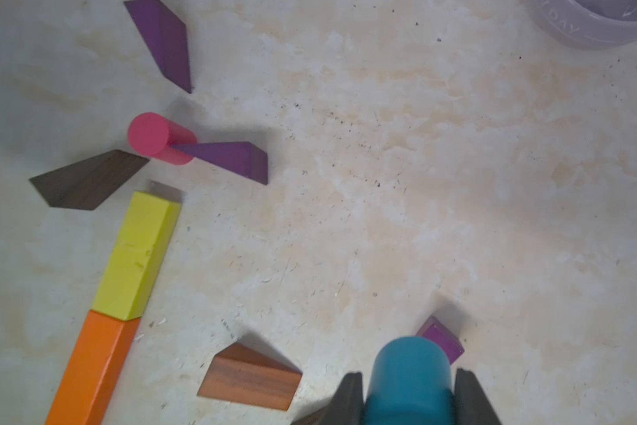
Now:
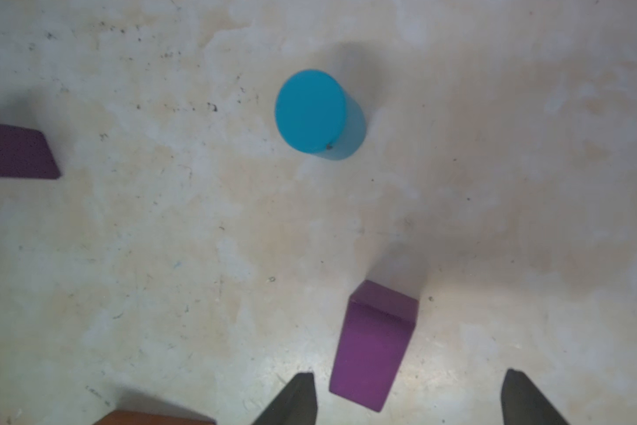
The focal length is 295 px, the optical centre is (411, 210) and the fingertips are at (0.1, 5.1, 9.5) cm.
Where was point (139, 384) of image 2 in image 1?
[260, 331]
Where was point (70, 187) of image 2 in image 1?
[270, 192]
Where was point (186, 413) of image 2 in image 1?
[285, 361]
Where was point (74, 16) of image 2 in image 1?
[317, 102]
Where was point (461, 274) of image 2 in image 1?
[487, 332]
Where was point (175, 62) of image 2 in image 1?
[365, 151]
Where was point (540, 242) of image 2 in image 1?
[535, 329]
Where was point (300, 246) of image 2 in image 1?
[399, 281]
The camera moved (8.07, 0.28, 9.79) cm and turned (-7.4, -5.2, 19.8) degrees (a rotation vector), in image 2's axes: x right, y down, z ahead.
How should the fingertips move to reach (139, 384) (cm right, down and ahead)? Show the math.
Match in image 1: (260, 331)
Lens distortion: small
Without the rotation = (260, 331) rotated by (7.4, 5.2, -19.8) degrees = (337, 321)
Parallax in x = 337 - 139 = 198 px
Pixels from centre = 337 - 411 = -74 px
Depth = (focal length * move right - pixels from centre * move ahead) / parallax = (295 * 8.07 - (-74) * 9.79) / 198 = (2380.65 - (-724.46)) / 198 = 3105.11 / 198 = 15.7 cm
Right of the camera ~ -14.5 cm
Down from the camera ~ 8.6 cm
From the fingertips = (right, down, depth) - fingertips = (-14.5, 8.6, 15.7) - (0.1, 5.1, 9.5) = (-14.6, 3.5, 6.2) cm
Is that point where the fingertips would close? no
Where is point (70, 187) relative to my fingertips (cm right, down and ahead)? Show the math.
Match in image 1: (270, 192)
Lens distortion: small
Without the rotation = (270, 192) rotated by (7.4, 5.2, -19.8) degrees = (296, 199)
Parallax in x = 296 - 70 = 226 px
Pixels from centre = 296 - 411 = -115 px
Depth = (focal length * move right - pixels from centre * move ahead) / parallax = (295 * 8.07 - (-115) * 9.79) / 226 = (2380.65 - (-1125.85)) / 226 = 3506.5 / 226 = 15.5 cm
Right of the camera = (x - centre x) * depth / focal length = (70 - 411) * 15.5 / 295 = -17.9 cm
Down from the camera = (y - centre y) * depth / focal length = (187 - 210) * 15.5 / 295 = -1.2 cm
From the fingertips = (right, down, depth) - fingertips = (-17.9, -1.2, 15.5) - (0.1, 5.1, 9.5) = (-18.0, -6.3, 6.0) cm
Is that point where the fingertips would close? no
